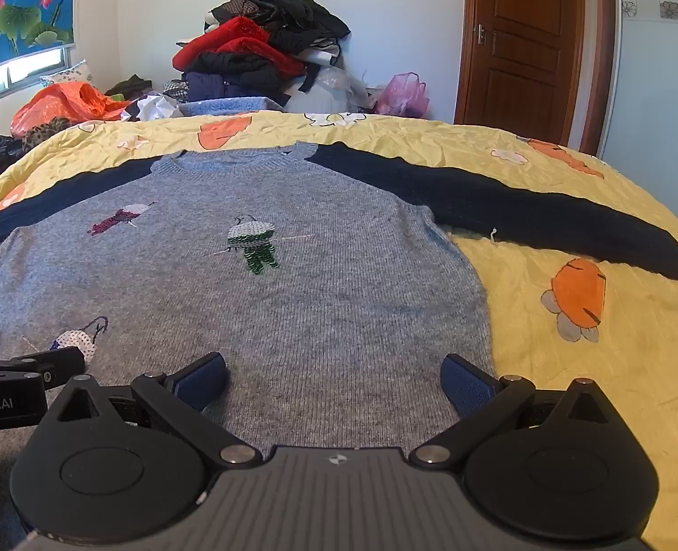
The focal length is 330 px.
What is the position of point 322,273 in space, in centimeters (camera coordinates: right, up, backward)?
(-0.9, 0.1, -19.6)

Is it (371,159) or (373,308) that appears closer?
(373,308)

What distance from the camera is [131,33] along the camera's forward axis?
174.3 centimetres

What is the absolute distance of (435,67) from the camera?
5.875 ft

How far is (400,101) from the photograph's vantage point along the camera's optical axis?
5.557ft

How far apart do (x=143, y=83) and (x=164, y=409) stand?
2870mm

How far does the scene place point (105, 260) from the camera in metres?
0.20

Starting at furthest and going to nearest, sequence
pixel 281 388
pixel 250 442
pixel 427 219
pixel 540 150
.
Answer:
pixel 540 150 > pixel 427 219 > pixel 281 388 > pixel 250 442

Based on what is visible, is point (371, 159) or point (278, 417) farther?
point (371, 159)

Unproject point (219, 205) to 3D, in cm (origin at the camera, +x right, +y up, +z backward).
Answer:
(-10.5, 6.2, -27.4)

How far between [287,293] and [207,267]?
0.06 m

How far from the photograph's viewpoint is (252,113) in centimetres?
58.1

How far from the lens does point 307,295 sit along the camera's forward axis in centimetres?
18.1

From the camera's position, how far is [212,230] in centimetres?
23.5

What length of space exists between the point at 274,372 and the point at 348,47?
2.25m

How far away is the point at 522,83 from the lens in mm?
1687

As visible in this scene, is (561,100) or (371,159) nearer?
(371,159)

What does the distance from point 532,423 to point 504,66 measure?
91.92 inches

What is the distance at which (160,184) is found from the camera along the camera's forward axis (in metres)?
0.32

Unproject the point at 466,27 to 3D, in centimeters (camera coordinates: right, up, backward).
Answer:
(81.1, 158.0, -156.0)

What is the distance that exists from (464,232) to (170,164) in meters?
0.34

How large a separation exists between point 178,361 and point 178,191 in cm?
22.4

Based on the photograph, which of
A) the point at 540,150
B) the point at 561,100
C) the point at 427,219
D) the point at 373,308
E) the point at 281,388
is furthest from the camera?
the point at 561,100
